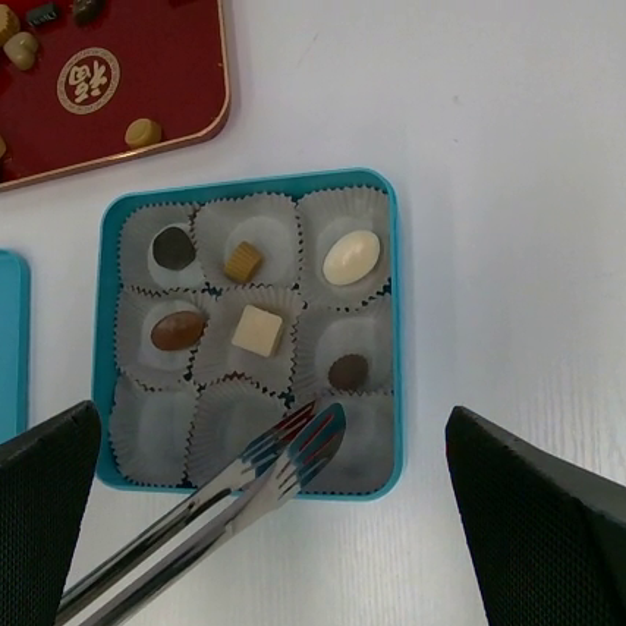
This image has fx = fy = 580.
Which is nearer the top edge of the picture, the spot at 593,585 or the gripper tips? The gripper tips.
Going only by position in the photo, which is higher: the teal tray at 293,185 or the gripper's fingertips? The teal tray at 293,185.
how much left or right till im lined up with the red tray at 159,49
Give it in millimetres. Left by 91 mm.
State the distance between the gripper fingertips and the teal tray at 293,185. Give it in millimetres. 233 mm.
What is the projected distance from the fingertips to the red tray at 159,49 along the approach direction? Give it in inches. 14.5 in.
